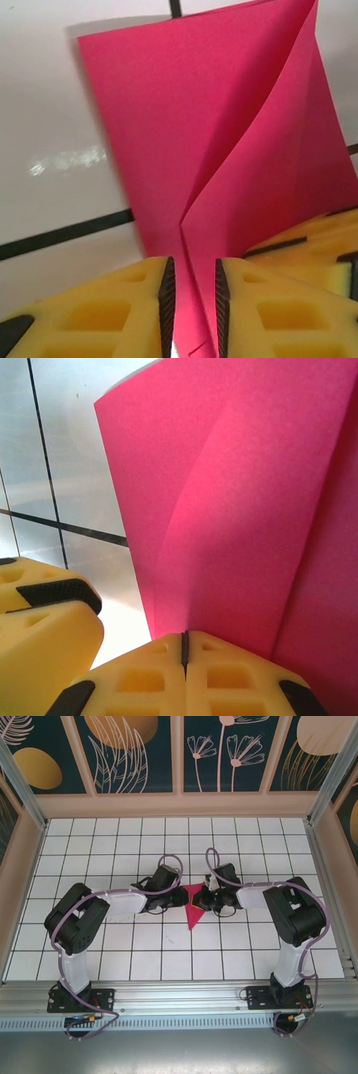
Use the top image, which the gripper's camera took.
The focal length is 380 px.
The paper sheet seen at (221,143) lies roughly 4.4 centimeters from the fingertips.
